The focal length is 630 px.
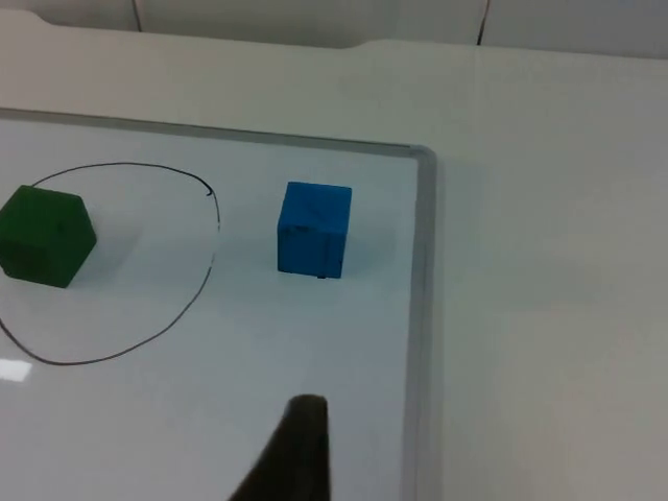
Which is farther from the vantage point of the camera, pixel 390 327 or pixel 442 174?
pixel 442 174

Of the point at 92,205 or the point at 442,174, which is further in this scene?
the point at 442,174

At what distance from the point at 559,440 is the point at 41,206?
1.275 ft

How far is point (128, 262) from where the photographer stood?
1.620ft

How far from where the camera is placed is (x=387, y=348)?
0.448 meters

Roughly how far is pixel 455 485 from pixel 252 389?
14.2 centimetres

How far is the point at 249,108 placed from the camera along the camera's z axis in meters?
0.637

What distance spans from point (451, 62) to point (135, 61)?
0.342 meters

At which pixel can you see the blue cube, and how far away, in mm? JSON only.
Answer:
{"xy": [314, 229], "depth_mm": 451}

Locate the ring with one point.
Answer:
[199, 287]

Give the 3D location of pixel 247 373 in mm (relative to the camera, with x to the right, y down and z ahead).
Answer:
(-57, 71, 431)

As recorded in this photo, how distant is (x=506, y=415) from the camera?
41.9cm

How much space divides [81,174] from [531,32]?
1.644 ft

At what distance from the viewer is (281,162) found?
57.7 centimetres

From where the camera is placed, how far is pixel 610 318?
0.475 metres

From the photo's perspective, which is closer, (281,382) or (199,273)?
(281,382)

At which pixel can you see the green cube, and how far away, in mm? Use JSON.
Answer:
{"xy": [45, 235], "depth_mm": 441}

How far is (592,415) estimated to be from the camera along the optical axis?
42.2cm

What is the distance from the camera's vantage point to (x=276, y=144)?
59.3 centimetres

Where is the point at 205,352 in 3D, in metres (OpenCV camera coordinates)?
(-0.088, 0.058, 0.442)
